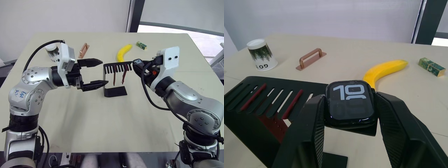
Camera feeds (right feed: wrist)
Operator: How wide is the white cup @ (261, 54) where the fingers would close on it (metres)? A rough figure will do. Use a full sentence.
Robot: The span of the white cup @ (261, 54) from edge to edge is 0.06 m.
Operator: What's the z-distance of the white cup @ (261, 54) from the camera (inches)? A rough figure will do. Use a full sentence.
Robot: The white cup @ (261, 54) has a depth from the camera of 18 in.
